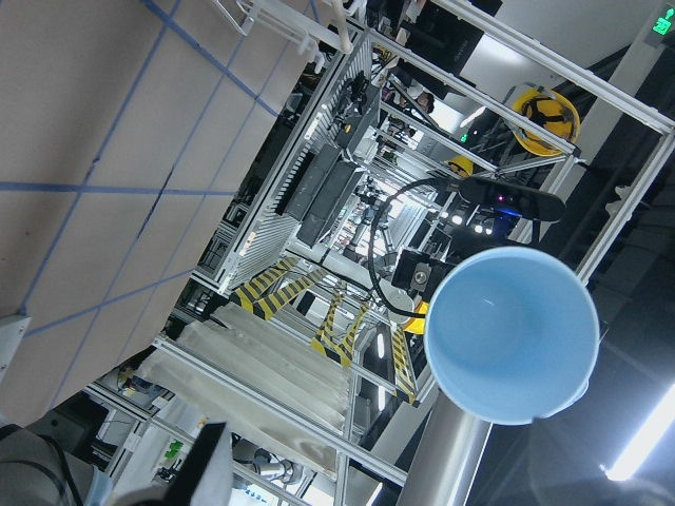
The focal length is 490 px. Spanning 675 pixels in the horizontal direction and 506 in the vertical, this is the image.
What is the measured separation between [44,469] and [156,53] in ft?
1.64

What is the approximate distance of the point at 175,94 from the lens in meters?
0.73

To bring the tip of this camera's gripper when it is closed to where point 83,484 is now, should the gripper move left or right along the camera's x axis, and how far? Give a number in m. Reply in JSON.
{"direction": "left", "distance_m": 0.298}

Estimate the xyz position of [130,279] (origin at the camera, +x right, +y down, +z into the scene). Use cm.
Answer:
(-41.2, 4.9, 95.9)

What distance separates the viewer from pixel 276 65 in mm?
1081

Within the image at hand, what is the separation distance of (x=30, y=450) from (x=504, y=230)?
1.825ft

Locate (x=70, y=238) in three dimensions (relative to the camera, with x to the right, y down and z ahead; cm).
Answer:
(-37.0, -2.2, 67.0)

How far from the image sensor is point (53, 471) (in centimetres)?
51.4

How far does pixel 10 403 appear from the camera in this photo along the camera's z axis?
765mm

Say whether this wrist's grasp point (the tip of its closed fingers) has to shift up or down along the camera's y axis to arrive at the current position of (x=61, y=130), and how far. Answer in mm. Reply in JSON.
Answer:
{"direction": "up", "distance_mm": 194}

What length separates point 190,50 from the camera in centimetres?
69.5

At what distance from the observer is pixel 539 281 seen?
28.2 centimetres

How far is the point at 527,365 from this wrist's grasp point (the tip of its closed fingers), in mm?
168

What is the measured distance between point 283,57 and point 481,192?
812 millimetres

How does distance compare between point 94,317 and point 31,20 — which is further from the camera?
point 94,317

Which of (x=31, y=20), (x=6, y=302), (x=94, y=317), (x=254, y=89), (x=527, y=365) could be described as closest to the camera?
(x=527, y=365)

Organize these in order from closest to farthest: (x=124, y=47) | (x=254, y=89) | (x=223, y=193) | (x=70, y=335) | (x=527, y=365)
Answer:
1. (x=527, y=365)
2. (x=124, y=47)
3. (x=70, y=335)
4. (x=254, y=89)
5. (x=223, y=193)

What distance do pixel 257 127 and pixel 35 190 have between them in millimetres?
711

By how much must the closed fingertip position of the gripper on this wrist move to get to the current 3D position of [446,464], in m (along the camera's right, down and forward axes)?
(0.113, 0.190, 0.417)

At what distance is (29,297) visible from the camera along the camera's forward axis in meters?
0.66

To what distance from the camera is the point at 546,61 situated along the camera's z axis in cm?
124.5

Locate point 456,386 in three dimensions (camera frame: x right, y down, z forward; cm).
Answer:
(6.4, 7.3, 27.2)

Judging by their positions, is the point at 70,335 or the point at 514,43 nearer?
the point at 70,335

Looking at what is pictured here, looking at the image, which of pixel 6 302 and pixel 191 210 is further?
pixel 191 210

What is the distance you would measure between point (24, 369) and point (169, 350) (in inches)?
28.52

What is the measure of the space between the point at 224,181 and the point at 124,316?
384 millimetres

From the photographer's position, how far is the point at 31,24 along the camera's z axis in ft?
1.38
